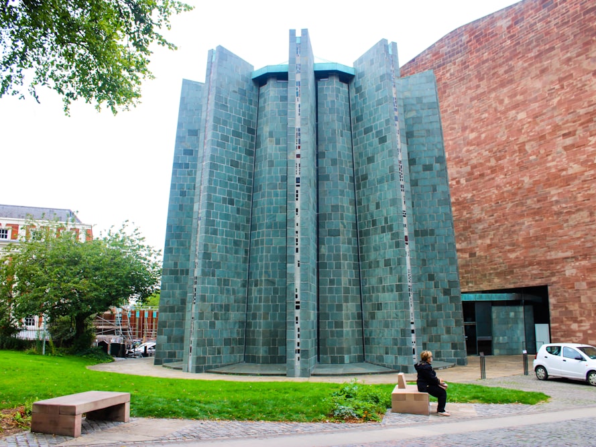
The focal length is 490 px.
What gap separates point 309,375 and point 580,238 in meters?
17.3

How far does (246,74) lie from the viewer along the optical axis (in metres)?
24.2

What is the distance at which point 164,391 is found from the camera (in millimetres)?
12727

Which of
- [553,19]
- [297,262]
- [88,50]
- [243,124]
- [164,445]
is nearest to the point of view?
[164,445]

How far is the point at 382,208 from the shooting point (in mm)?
21829

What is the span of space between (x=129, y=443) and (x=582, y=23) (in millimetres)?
30508

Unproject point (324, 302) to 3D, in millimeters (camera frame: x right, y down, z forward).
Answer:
(1183, 3472, 21323)

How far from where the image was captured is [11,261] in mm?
28855

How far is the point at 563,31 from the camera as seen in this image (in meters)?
27.8

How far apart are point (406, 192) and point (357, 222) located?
2.68 meters

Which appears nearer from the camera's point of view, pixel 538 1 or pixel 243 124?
pixel 243 124

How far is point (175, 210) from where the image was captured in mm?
24152

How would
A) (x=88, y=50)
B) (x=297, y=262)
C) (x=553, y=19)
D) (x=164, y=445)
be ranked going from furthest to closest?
(x=553, y=19) → (x=297, y=262) → (x=88, y=50) → (x=164, y=445)

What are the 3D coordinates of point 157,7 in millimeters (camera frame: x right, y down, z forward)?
(-3596, -5548, 12573)

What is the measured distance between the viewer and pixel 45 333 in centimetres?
2948

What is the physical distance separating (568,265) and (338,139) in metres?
14.7

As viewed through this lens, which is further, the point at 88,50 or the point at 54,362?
the point at 54,362

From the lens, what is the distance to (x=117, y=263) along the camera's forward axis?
97.7 ft

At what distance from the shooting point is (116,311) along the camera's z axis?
50730mm

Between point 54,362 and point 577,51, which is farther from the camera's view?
point 577,51

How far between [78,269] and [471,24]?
3027 cm

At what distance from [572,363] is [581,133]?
15.1 m

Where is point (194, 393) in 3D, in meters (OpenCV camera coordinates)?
(-2.67, 4.39, 12.64)
